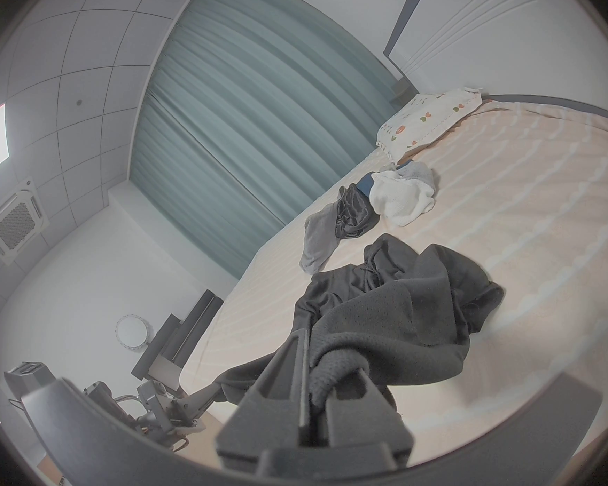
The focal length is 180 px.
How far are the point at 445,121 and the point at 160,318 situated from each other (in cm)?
354.4

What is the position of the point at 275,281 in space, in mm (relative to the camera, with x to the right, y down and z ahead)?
(-130, 176, 803)

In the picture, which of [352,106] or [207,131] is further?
[207,131]

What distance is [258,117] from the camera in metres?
1.396

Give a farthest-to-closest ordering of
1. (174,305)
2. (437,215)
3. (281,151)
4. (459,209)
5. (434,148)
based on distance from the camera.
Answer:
(174,305) > (281,151) > (434,148) > (437,215) > (459,209)

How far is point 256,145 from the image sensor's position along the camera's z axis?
5.124 feet

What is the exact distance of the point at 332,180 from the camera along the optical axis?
1.603 meters

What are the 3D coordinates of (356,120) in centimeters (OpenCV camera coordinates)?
(42.7, -99.0, 125.1)

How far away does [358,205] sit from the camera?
1.648ft

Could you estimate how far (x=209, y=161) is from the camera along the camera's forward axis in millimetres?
1780

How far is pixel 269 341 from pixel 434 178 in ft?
2.077

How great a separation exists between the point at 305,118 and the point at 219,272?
2.609 meters

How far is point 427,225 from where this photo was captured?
0.320 m

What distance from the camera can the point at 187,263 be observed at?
2.554m

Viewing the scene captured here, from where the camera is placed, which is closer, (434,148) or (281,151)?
(434,148)

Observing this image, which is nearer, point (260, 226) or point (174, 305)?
point (260, 226)

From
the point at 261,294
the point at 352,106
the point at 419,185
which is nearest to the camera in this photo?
the point at 419,185

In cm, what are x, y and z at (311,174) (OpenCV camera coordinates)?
(6.6, -63.8, 162.3)

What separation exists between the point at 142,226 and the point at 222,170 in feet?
5.782

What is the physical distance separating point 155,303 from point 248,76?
3.159m

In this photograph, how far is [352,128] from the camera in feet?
4.244

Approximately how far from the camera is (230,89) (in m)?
1.276

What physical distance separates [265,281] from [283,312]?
401mm
